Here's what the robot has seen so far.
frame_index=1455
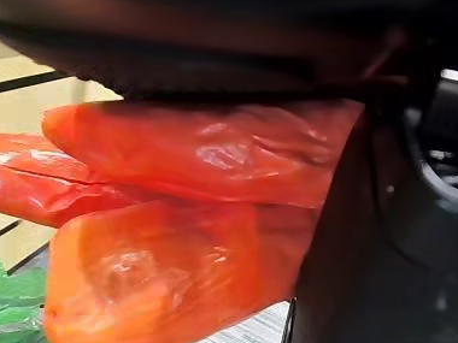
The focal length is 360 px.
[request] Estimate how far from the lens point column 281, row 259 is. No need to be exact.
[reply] 3 inches.
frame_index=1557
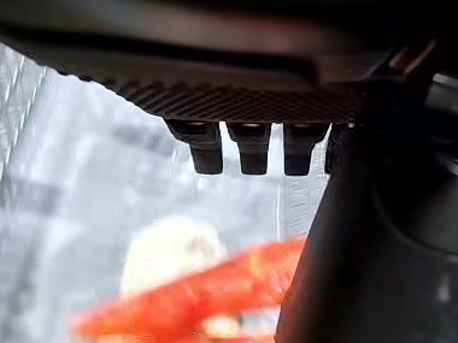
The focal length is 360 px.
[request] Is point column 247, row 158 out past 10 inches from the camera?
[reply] No.
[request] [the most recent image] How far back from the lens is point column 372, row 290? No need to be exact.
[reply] 2 inches.
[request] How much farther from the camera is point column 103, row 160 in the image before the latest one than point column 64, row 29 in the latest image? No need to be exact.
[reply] 1 inch.
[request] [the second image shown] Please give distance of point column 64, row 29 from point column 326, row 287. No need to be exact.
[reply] 2 inches.
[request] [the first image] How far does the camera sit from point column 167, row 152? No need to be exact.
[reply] 3 inches.
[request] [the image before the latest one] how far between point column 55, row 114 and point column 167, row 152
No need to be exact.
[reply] 1 inch.
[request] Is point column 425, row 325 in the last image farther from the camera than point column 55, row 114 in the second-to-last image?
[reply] No.
